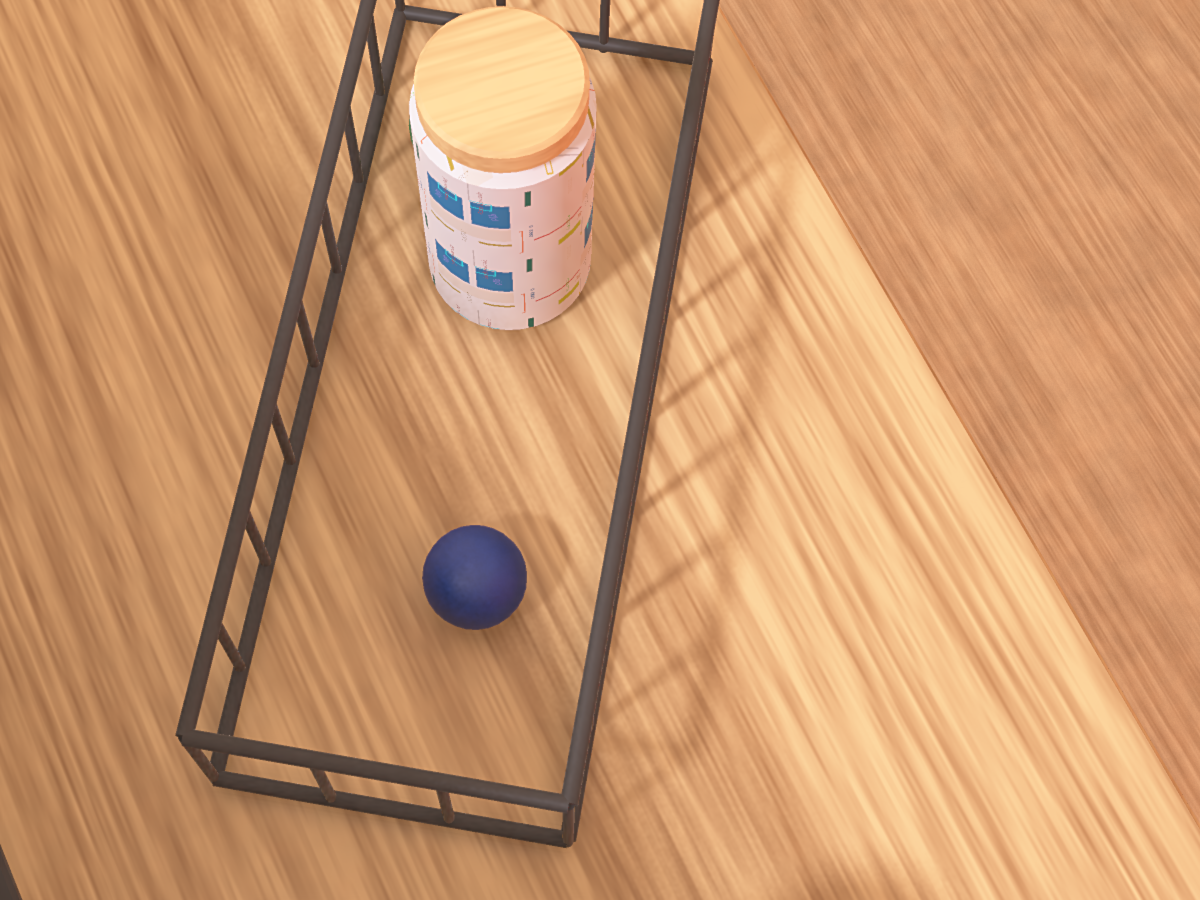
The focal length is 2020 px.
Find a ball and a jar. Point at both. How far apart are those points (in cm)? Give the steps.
Ball: pixel (474, 577), depth: about 80.2 cm
Jar: pixel (505, 165), depth: about 75.1 cm
Difference in the image plane: about 15.7 cm
Depth difference = 80.2 - 75.1 = 5.1 cm
Total distance = sqrt(difference in the image plane^2 + depth difference^2) = sqrt(15.7^2 + 5.1^2) = 16.5 cm
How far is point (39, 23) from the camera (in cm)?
93.9
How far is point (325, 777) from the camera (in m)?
0.766
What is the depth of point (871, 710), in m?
0.829
